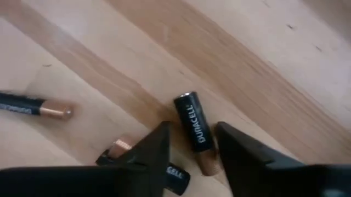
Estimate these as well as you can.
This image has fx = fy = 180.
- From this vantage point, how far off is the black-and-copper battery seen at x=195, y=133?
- 10.2 centimeters
